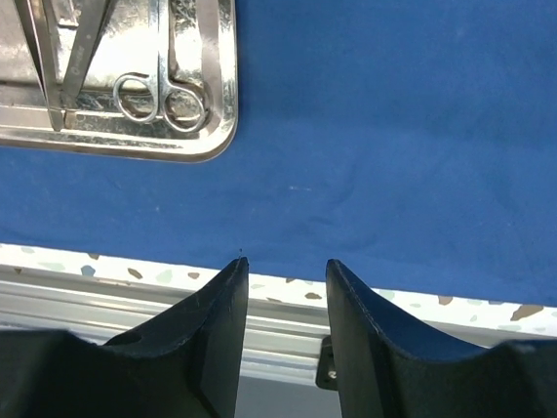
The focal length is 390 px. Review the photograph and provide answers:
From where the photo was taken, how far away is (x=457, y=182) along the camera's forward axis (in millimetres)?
227

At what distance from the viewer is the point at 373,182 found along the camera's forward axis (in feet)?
0.773

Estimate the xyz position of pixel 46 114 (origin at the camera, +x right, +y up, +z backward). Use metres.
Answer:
(-0.144, 0.058, -0.241)

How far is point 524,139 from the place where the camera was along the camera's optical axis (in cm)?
20.6

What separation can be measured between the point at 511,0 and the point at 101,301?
1.197ft

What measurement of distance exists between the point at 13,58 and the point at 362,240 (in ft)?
0.784

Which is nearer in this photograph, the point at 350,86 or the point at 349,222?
the point at 350,86

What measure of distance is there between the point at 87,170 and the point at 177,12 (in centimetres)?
12.6

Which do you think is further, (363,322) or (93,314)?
(93,314)

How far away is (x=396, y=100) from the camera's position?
20.5cm

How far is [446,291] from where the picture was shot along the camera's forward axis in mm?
278

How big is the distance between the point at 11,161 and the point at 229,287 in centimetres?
24.0

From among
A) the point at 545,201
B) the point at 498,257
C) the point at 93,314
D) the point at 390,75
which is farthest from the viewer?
the point at 93,314

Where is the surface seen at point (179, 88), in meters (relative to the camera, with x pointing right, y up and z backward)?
(-0.055, 0.067, -0.218)

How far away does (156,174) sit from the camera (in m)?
0.257

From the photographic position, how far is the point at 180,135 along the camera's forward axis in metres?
0.233

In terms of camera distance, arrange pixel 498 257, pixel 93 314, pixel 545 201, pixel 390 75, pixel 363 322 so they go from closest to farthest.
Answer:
pixel 363 322 → pixel 390 75 → pixel 545 201 → pixel 498 257 → pixel 93 314

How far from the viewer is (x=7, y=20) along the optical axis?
212 mm

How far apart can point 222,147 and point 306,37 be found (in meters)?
0.078

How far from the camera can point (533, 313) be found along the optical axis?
0.286 m

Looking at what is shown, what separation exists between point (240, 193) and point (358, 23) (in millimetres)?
123

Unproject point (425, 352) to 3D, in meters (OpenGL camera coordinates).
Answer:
(0.016, -0.015, -0.040)

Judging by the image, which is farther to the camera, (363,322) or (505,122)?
(505,122)
